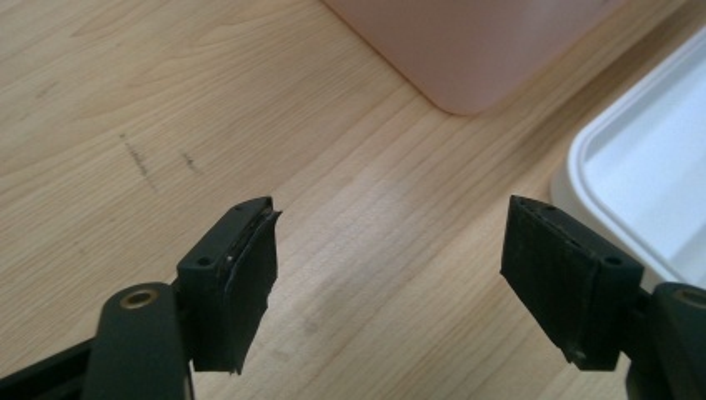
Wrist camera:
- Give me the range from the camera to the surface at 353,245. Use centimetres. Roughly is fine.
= 17
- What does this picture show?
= An open black two-fingered gripper is above a light wooden surface, with part of a pink container and part of a white tray-like container in view.
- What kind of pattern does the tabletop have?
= Wood grain
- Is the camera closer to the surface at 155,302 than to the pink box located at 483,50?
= yes
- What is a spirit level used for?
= It is used to check whether a surface is perfectly horizontal or vertical.
